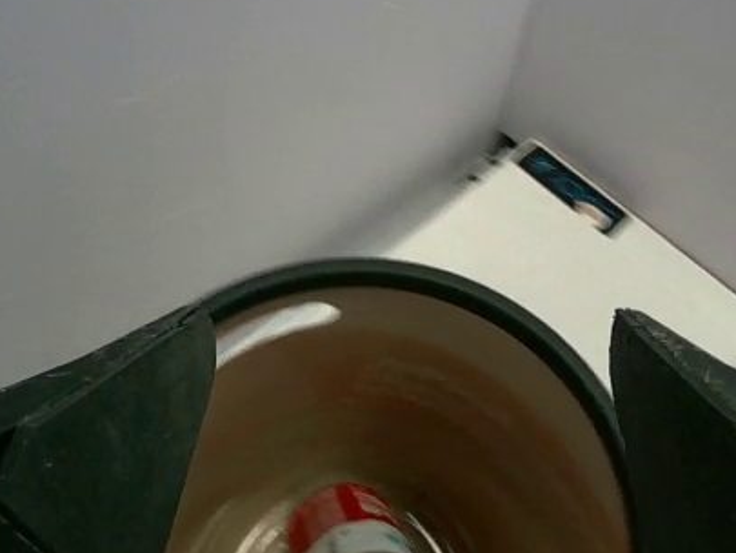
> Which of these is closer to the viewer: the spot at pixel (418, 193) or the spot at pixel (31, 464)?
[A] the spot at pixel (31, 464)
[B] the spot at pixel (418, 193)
[A] the spot at pixel (31, 464)
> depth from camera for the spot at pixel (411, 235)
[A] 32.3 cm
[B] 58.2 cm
[B] 58.2 cm
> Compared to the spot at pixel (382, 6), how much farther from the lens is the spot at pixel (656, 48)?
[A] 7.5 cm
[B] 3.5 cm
[A] 7.5 cm
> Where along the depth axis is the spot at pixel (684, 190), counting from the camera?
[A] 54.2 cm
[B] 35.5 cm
[A] 54.2 cm
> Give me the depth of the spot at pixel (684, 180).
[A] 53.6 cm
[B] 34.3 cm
[A] 53.6 cm
